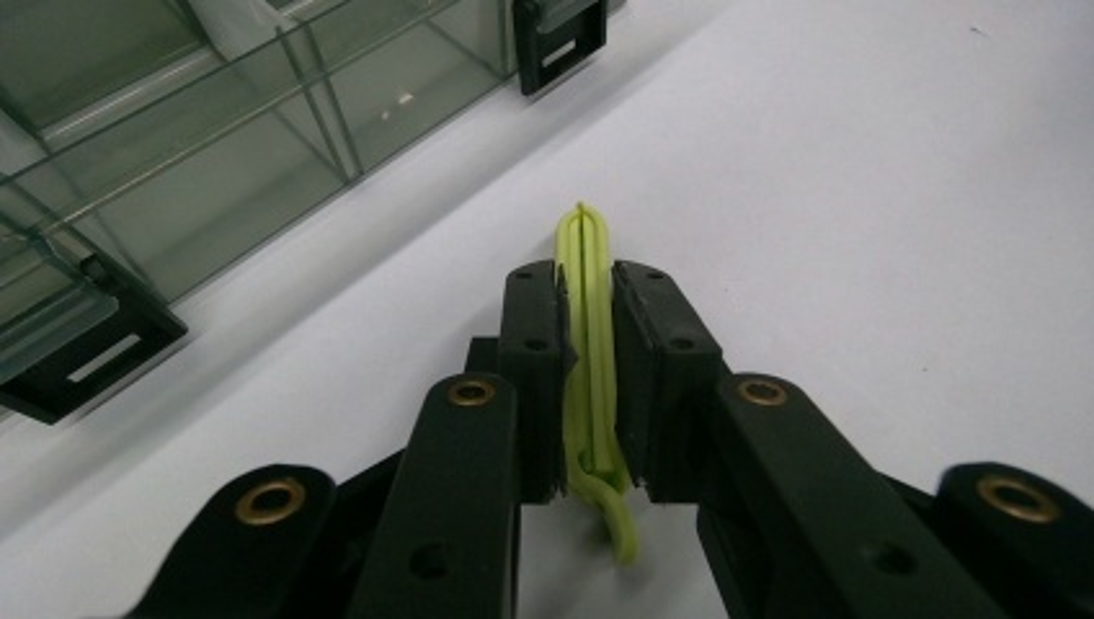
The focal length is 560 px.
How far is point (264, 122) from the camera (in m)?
0.10
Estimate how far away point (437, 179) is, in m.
0.13
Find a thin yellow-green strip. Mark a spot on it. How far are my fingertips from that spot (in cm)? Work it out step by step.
Where the fingertips would meet: pixel (598, 341), depth: about 11.2 cm
Thin yellow-green strip: pixel (592, 339), depth: about 9.5 cm
Ahead = object depth - fingertip depth = 9.5 - 11.2 = -1.7 cm
Right of the fingertips: about -0.3 cm
Down from the fingertips: about -0.1 cm
Straight-line distance = sqrt(ahead^2 + right^2 + down^2) = sqrt((-1.7)^2 + (-0.3)^2 + (-0.1)^2) = 1.7 cm
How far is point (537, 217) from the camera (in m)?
0.13
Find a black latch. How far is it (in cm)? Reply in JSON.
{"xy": [558, 45], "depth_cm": 13.4}
